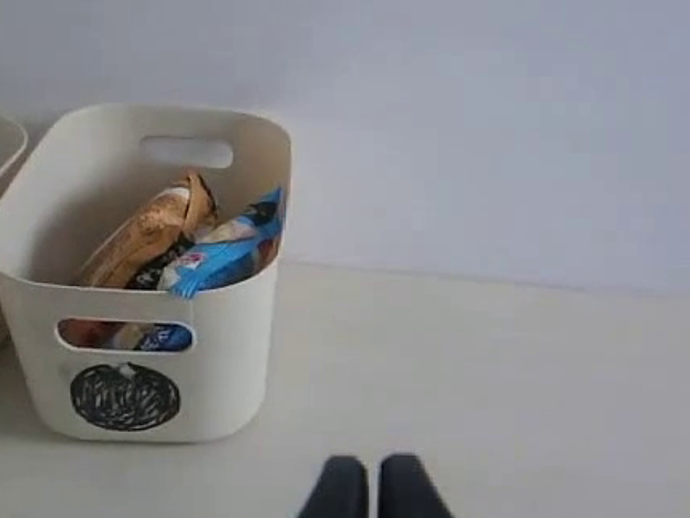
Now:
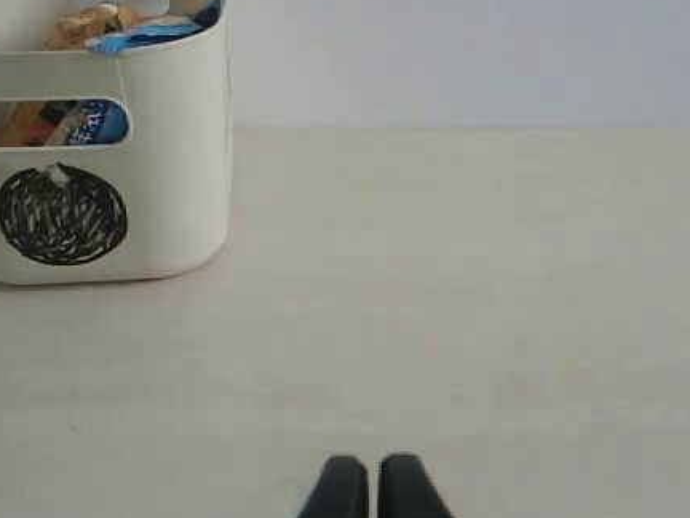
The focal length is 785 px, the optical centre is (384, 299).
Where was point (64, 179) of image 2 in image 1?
[131, 373]
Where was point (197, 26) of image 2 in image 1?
[257, 235]
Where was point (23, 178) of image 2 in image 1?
[96, 370]
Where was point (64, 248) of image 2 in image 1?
[123, 419]
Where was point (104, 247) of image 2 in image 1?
[157, 420]
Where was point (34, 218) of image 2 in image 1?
[101, 397]
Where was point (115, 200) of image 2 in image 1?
[172, 390]
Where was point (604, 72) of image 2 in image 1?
[619, 249]
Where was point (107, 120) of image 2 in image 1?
[175, 336]
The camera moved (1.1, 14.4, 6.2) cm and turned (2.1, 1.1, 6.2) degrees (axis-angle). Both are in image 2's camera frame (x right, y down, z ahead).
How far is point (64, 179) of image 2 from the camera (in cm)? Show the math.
Match in image 1: (131, 373)
Lens distortion: small
Corrected for the turn = (131, 373) rotated by (-2.1, -1.1, -6.2) degrees = (124, 431)
Shift in y = 431 - 179 = 252 px
Pixels from centre = 431 - 299 = 132 px
Depth = (focal length * move down - pixels from centre * move ahead) / shift = (785 * 14.4 - 132 * 6.2) / 252 = (11304 - 818.4) / 252 = 10485.6 / 252 = 41.6 cm
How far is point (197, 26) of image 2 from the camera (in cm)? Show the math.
Match in image 1: (257, 235)
Lens distortion: small
Corrected for the turn = (257, 235) rotated by (-2.1, -1.1, -6.2) degrees = (237, 279)
Shift in y = 279 - 26 = 253 px
Pixels from centre = 279 - 299 = -20 px
Depth = (focal length * move down - pixels from centre * move ahead) / shift = (785 * 14.4 - (-20) * 6.2) / 253 = (11304 - (-124)) / 253 = 11428 / 253 = 45.2 cm
